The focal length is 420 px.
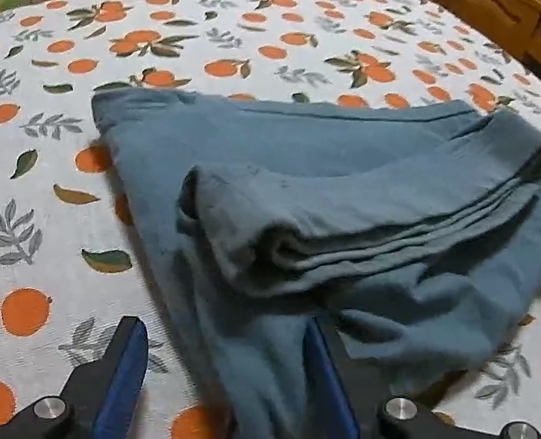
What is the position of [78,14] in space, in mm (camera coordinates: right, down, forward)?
(-155, -172, 297)

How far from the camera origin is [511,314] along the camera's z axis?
14.5 centimetres

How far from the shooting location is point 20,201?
165mm

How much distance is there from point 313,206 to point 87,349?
0.088m

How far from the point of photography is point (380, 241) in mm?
132

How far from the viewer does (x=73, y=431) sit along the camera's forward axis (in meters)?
0.068

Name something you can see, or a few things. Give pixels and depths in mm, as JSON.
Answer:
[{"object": "bed", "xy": [250, 38], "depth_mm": 295}]

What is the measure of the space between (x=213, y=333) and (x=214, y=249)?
0.079 ft

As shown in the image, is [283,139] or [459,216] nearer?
[459,216]

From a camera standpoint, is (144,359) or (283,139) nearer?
(144,359)

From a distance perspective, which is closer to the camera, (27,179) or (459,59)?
(27,179)

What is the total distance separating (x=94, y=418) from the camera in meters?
0.072

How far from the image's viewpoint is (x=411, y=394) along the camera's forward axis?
5.10 inches

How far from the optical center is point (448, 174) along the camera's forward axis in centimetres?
16.9

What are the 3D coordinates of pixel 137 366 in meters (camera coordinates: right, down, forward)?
(-0.035, 0.039, 0.104)

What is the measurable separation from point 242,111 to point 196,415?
13.3cm

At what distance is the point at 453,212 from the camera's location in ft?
0.485

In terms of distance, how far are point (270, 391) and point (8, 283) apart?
0.349ft
